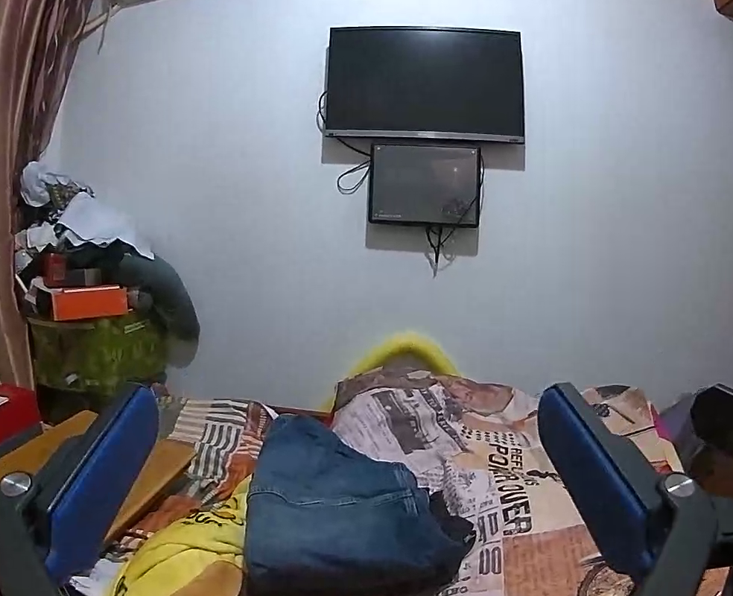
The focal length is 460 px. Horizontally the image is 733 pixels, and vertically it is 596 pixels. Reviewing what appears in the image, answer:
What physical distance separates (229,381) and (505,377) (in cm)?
110.9

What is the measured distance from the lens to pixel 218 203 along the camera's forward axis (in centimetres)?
171.4

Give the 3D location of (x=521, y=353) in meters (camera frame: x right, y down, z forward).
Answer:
(0.599, 0.220, 1.695)

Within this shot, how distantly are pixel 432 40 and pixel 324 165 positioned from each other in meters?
0.624

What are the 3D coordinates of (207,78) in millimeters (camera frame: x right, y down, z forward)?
(-650, -890, 1641)

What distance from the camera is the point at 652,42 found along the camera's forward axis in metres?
1.421

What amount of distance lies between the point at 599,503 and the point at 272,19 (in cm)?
193.3

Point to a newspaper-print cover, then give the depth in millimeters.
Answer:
[541,493], 617 millimeters

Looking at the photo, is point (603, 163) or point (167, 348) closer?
point (603, 163)

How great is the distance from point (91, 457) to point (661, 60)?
2124 millimetres

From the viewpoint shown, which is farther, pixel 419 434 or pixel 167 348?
pixel 167 348

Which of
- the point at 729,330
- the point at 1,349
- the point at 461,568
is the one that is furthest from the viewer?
the point at 729,330

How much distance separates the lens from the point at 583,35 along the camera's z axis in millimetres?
1456

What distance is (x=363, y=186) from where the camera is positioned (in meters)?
1.654

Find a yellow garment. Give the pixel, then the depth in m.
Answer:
(168, 575), 0.453 m

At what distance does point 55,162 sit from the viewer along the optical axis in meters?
1.727

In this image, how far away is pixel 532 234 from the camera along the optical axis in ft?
5.302

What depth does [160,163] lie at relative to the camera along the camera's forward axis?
171.2 centimetres

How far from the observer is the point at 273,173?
1.677 metres
